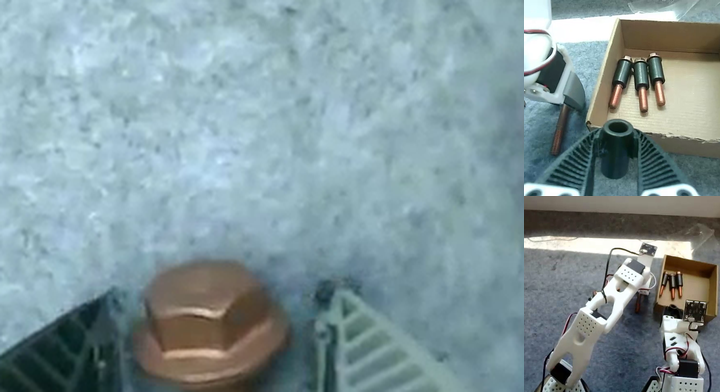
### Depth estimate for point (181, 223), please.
around 4.7 inches

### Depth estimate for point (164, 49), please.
around 4.5 inches

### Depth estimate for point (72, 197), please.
around 4.6 inches

